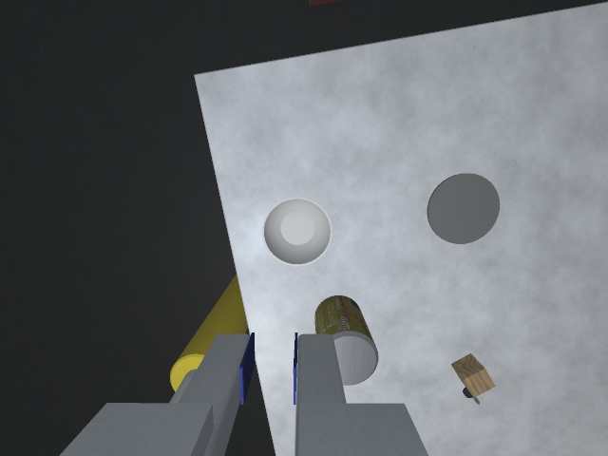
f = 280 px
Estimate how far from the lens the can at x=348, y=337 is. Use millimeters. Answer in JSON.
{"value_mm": 331}
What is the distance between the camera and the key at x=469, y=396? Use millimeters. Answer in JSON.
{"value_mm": 469}
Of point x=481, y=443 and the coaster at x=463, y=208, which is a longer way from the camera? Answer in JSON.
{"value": "point x=481, y=443"}
